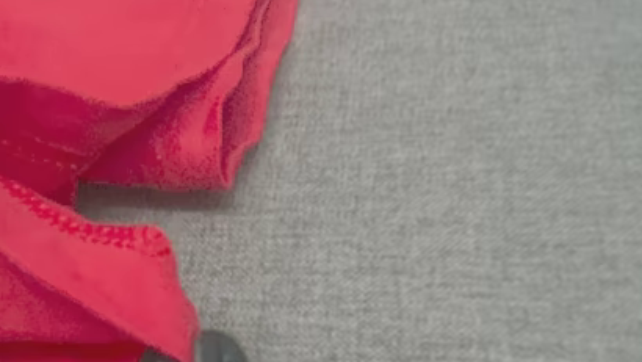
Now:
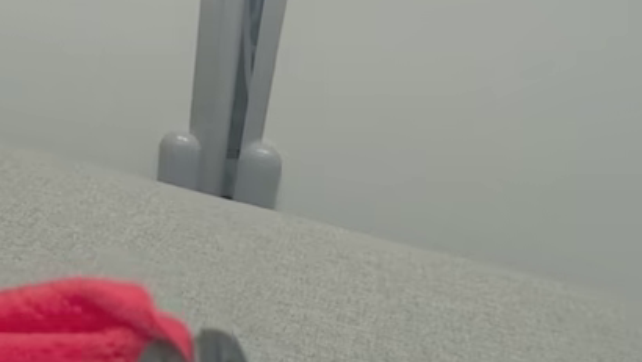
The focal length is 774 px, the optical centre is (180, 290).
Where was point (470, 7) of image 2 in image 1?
out of view
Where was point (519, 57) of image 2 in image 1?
out of view
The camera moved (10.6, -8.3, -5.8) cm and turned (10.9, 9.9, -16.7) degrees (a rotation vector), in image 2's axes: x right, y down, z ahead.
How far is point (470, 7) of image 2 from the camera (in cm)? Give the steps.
Match in image 1: out of view, so can't triangulate
Estimated depth ≈ 56.6 cm
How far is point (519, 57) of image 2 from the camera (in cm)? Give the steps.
Match in image 1: out of view, so can't triangulate
Estimated depth ≈ 57.6 cm
